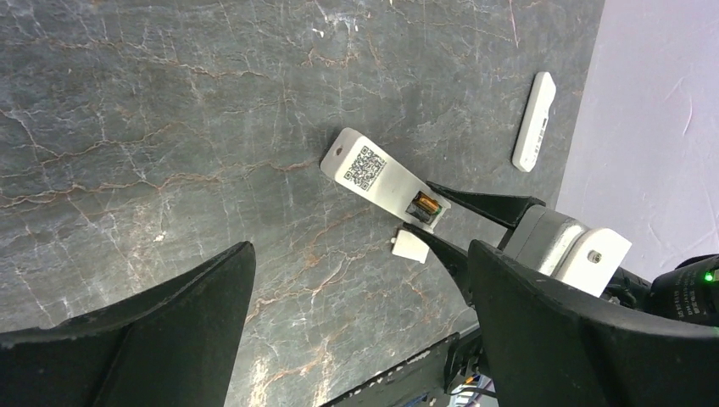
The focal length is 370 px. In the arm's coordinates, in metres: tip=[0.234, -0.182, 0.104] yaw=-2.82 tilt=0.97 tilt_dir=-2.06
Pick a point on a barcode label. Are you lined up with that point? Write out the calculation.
Barcode label: at (368, 164)
Spot straight below the gripper: (240, 206)
Gap right in the image: about 0.085 m
Gap up in the image: about 0.016 m
Image right, in the arm's axes = (cos(yaw), sin(yaw)) = (cos(-2.82), sin(-2.82)) = (-0.949, -0.316)
Image up, in the arm's axes = (-sin(yaw), cos(yaw)) = (0.316, -0.949)
Move = gap right * image right + gap up * image up = 0.085 * (-0.949, -0.316) + 0.016 * (0.316, -0.949) = (-0.076, -0.042) m
Goal = tip + move = (0.234, -0.182) + (-0.076, -0.042) = (0.158, -0.224) m
Distance to move = sqrt((-0.076)^2 + (-0.042)^2) = 0.087 m
Lined up (within 0.02 m)? 0.087 >= 0.02, so no
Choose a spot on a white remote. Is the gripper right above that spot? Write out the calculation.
White remote: at (543, 93)
Spot straight below the gripper: (240, 206)
Gap right in the image: about 0.435 m
Gap up in the image: about 0.069 m
Image right, in the arm's axes = (cos(yaw), sin(yaw)) = (cos(-2.82), sin(-2.82)) = (-0.949, -0.316)
Image up, in the arm's axes = (-sin(yaw), cos(yaw)) = (0.316, -0.949)
Move = gap right * image right + gap up * image up = 0.435 * (-0.949, -0.316) + 0.069 * (0.316, -0.949) = (-0.391, -0.203) m
Goal = tip + move = (0.234, -0.182) + (-0.391, -0.203) = (-0.157, -0.385) m
Distance to move = sqrt((-0.391)^2 + (-0.203)^2) = 0.441 m
Lined up (within 0.02 m)? 0.441 >= 0.02, so no
